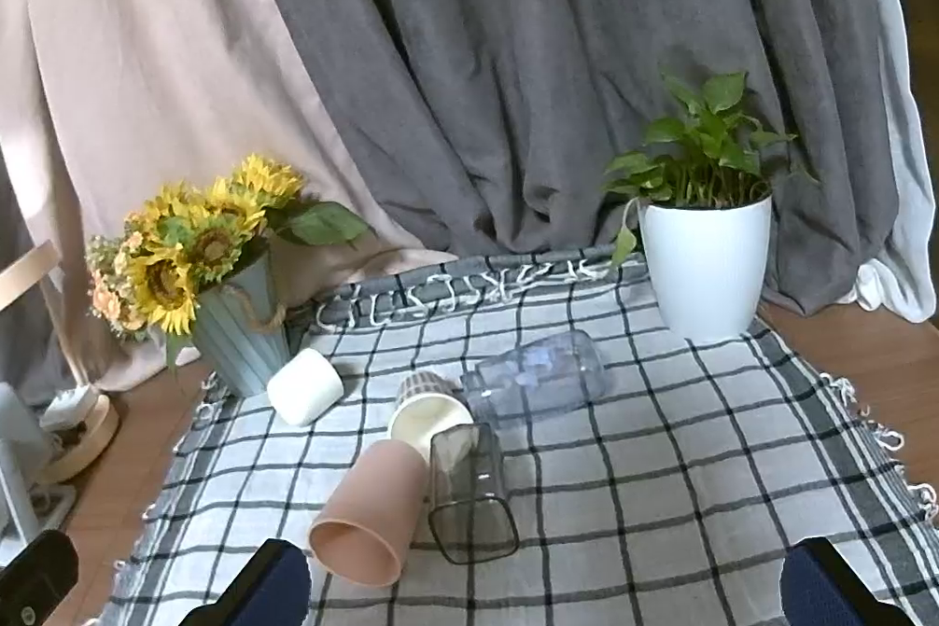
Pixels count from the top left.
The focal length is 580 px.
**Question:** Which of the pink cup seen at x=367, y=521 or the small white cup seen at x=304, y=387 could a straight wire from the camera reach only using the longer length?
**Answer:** the small white cup

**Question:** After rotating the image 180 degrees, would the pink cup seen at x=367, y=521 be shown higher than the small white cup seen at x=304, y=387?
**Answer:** yes

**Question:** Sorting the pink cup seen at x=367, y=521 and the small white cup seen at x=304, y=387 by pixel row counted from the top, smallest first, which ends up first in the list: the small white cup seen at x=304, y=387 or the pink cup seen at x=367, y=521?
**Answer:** the small white cup

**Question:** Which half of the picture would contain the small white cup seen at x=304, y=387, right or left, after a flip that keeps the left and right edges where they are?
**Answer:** left

